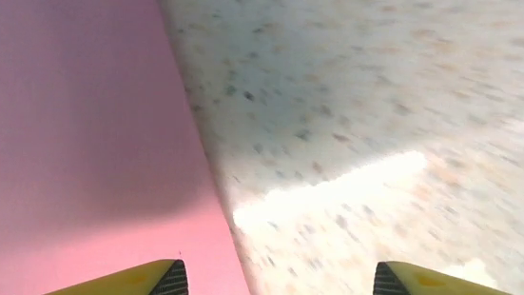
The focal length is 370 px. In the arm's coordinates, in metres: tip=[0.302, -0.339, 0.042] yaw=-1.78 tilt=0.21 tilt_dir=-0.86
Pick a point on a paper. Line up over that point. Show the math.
Paper: pixel (76, 124)
Spot straight below the gripper: (268, 215)
Gap right in the picture ~ -0.056 m
Gap up in the picture ~ 0.033 m
Picture right, in the arm's axes = (cos(yaw), sin(yaw)) = (cos(-1.78), sin(-1.78)) = (-0.208, -0.978)
Picture up, in the arm's axes = (-sin(yaw), cos(yaw)) = (0.978, -0.208)
Move = gap right * picture right + gap up * picture up = -0.056 * (-0.208, -0.978) + 0.033 * (0.978, -0.208) = (0.044, 0.048) m
Goal = tip + move = (0.302, -0.339) + (0.044, 0.048) = (0.346, -0.291) m
Length of the move = sqrt(0.044**2 + 0.048**2) = 0.065 m
Lined up before moving (within 0.02 m)? 0.065 >= 0.02, so no
